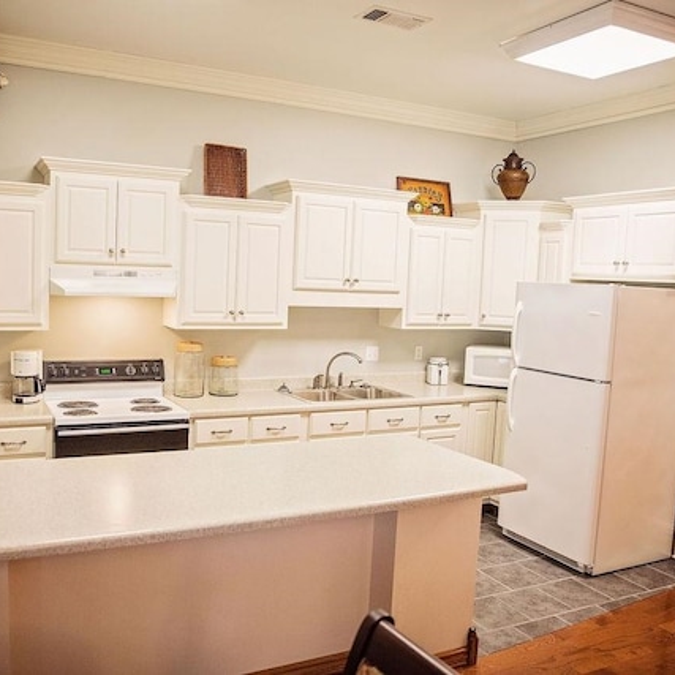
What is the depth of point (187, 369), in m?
4.262
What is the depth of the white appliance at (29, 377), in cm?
374.2
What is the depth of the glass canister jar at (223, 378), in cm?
432.8
